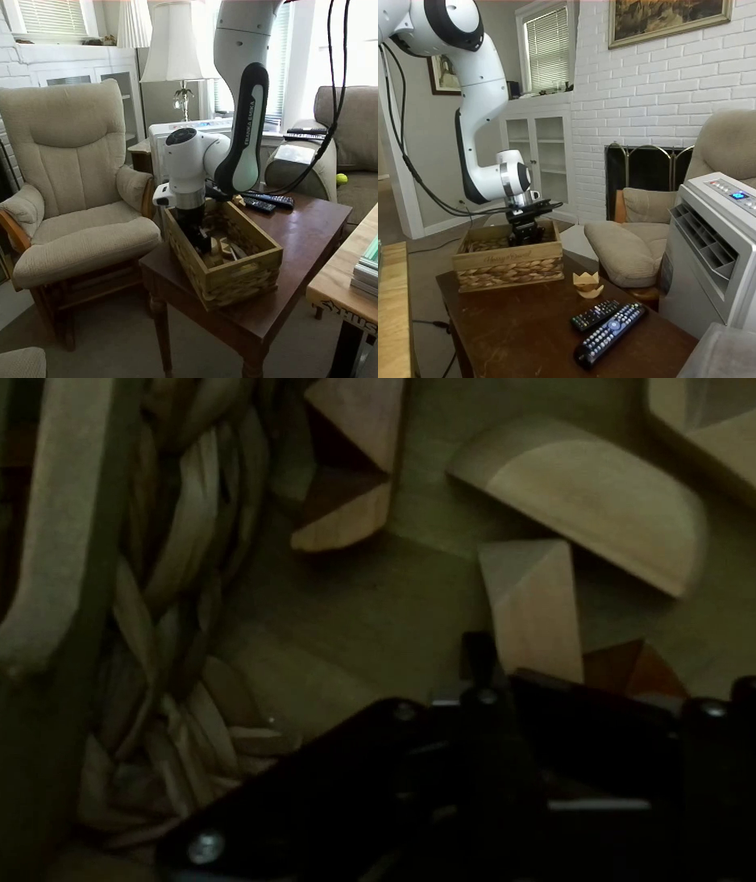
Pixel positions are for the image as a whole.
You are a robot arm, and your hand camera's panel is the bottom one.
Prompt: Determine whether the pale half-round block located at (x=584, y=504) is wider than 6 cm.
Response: no

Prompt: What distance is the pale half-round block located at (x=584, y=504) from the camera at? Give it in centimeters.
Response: 13.9 cm

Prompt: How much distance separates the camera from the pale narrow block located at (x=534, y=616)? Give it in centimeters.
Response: 14.1 cm

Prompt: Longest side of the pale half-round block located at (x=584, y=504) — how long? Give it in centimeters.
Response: 6.2 cm

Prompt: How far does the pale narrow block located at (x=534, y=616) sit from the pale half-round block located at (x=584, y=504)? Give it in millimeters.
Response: 29 mm

